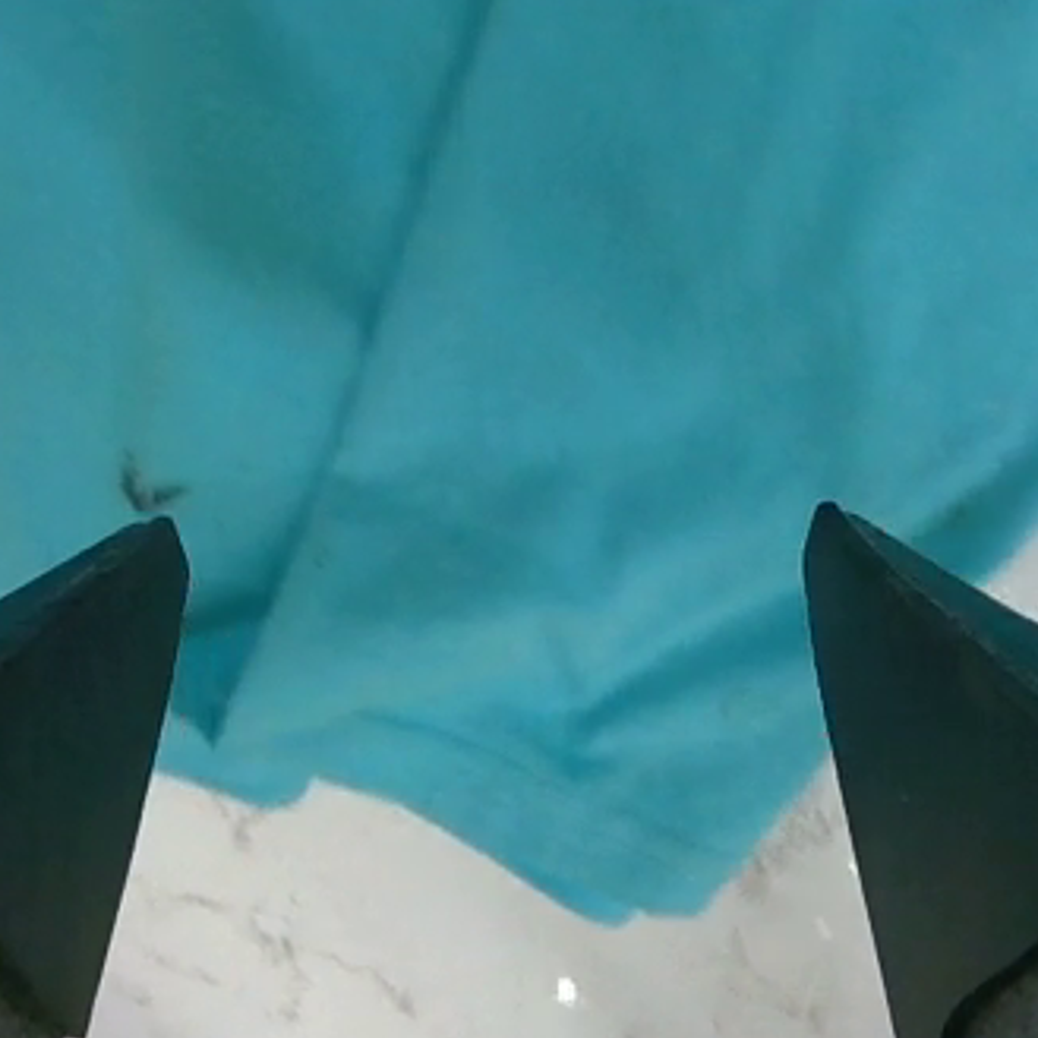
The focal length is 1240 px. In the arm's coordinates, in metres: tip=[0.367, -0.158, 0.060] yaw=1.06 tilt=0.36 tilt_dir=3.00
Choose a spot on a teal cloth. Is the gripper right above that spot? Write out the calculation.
Teal cloth: pixel (477, 118)
Spot straight below the gripper: (533, 339)
Offset right in the image ≈ -0.008 m
Offset up in the image ≈ 0.035 m
Image right, in the arm's axes = (cos(yaw), sin(yaw)) = (cos(1.06), sin(1.06)) = (0.489, 0.872)
Image up, in the arm's axes = (-sin(yaw), cos(yaw)) = (-0.872, 0.489)
Move = offset right × image right + offset up × image up = -0.008 × (0.489, 0.872) + 0.035 × (-0.872, 0.489) = (-0.034, 0.010) m
Target = tip + move = (0.367, -0.158) + (-0.034, 0.010) = (0.333, -0.148) m
Length of the move = √((-0.034)² + 0.010²) = 0.035 m
Lined up (within 0.02 m)? 0.035 ≥ 0.02, so no
